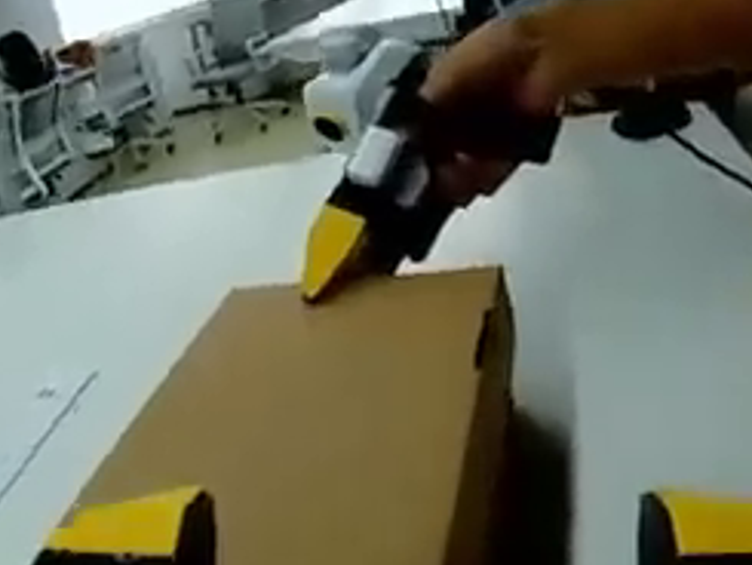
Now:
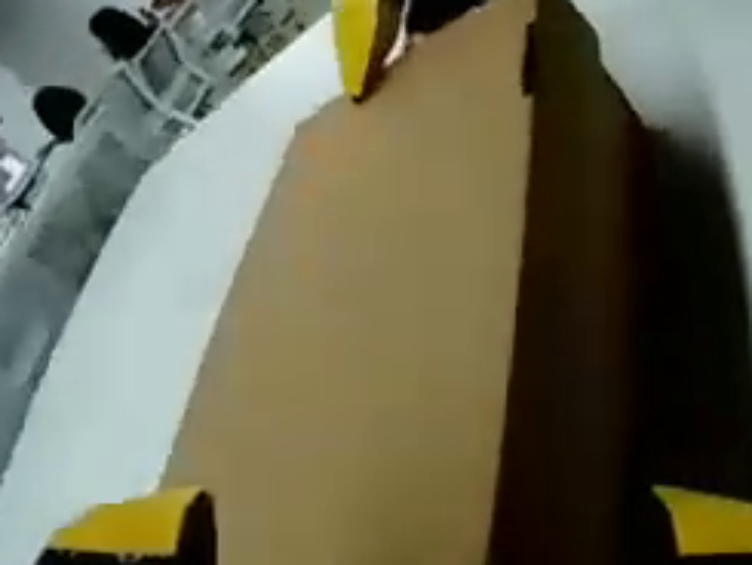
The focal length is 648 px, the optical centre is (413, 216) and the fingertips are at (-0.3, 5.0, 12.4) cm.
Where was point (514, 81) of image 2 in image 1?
[468, 353]
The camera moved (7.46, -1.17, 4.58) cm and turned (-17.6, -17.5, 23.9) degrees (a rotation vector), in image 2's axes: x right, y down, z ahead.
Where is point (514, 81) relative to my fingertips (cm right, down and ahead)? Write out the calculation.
Match in image 1: (468, 353)
Lens distortion: small
Corrected for the turn = (468, 353) rotated by (17.6, 17.5, -23.9) degrees = (687, 79)
Shift in x = 687 - 514 = 173 px
Pixels from centre = 687 - 413 = 274 px
Depth = (focal length * move right - pixels from centre * move ahead) / shift = (648 * 7.46 - 274 * 4.58) / 173 = (4834.08 - 1254.92) / 173 = 3579.16 / 173 = 20.7 cm
Right of the camera = (x - centre x) * depth / focal length = (514 - 413) * 20.7 / 648 = 3.2 cm
Down from the camera = (y - centre y) * depth / focal length = (81 - 216) * 20.7 / 648 = -4.3 cm
From the fingertips = (right, down, depth) - fingertips = (3.2, -4.3, 20.7) - (-0.3, 5.0, 12.4) = (3.5, -9.3, 8.3) cm
Between the fingers? no
